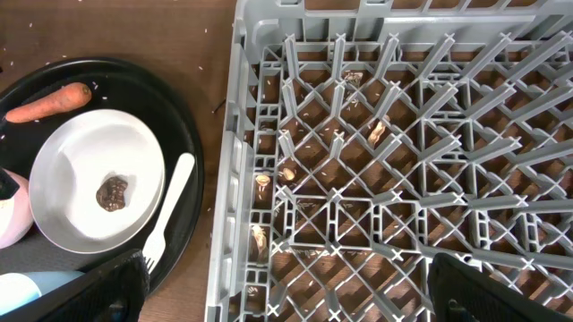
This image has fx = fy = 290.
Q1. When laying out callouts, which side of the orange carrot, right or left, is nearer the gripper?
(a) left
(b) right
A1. (b)

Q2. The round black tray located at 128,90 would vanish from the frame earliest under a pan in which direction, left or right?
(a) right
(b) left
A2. (a)

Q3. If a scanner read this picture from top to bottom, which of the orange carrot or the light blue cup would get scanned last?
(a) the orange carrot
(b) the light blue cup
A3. (b)

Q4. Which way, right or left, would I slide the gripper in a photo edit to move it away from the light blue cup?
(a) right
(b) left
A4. (a)

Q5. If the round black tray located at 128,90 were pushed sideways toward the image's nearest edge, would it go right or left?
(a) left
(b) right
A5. (a)

